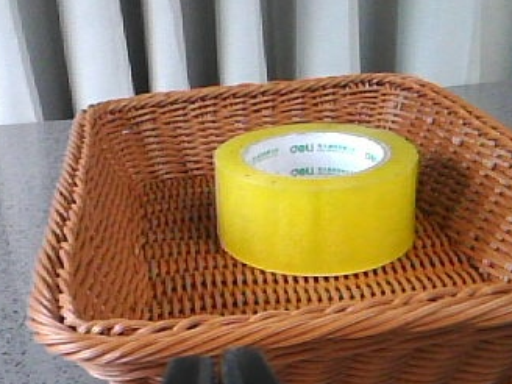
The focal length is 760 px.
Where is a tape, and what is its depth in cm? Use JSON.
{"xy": [314, 197], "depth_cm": 36.9}
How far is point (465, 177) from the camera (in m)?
0.425
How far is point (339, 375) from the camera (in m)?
0.265
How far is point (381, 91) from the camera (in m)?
0.547
